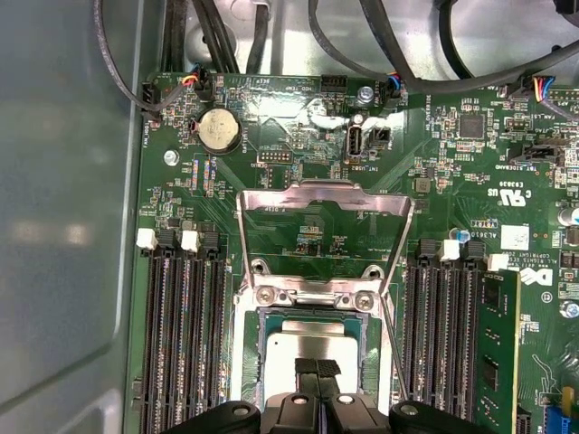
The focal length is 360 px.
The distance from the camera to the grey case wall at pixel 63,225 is 0.130 meters.
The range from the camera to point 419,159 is 0.174 meters.
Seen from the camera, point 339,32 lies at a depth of 0.192 meters.
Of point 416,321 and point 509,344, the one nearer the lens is point 509,344.
